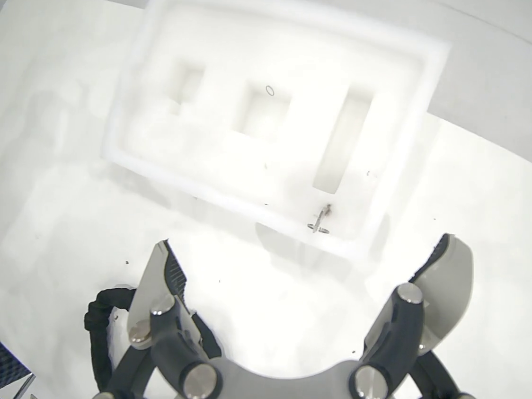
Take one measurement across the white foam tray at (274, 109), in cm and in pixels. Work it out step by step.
Real size: about 22.2 cm
Edges: (228, 209), (308, 3)
Size in pixels = sqrt((308 - 228)^2 + (209 - 3)^2) = 221 px
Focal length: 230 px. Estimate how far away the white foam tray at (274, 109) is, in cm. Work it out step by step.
Distance from the camera = focal length * real size / size in pixels = 230 * 22.2 / 221 = 23.1 cm
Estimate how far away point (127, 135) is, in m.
0.25
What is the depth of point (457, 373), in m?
0.24
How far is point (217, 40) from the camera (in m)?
0.22
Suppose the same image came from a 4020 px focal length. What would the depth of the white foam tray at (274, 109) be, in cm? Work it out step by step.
Distance from the camera = focal length * real size / size in pixels = 4020 * 22.2 / 221 = 403.8 cm
